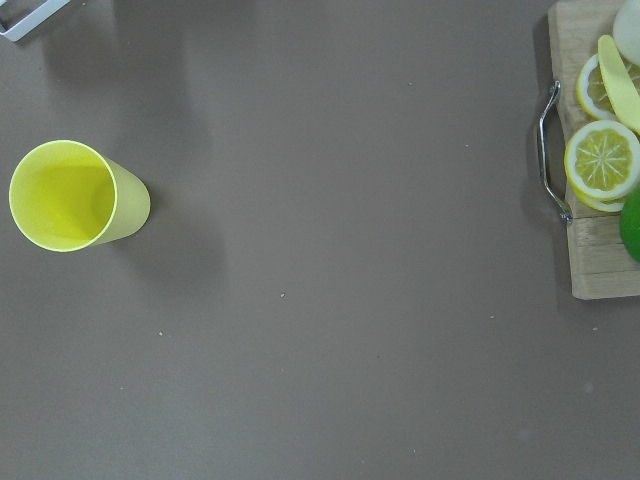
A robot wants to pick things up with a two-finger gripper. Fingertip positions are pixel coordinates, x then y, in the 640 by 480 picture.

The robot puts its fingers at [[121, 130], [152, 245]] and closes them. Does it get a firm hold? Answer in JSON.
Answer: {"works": false, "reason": "slips"}

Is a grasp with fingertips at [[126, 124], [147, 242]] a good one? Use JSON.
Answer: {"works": false, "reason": "slips"}

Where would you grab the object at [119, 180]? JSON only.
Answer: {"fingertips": [[74, 260], [94, 139]]}

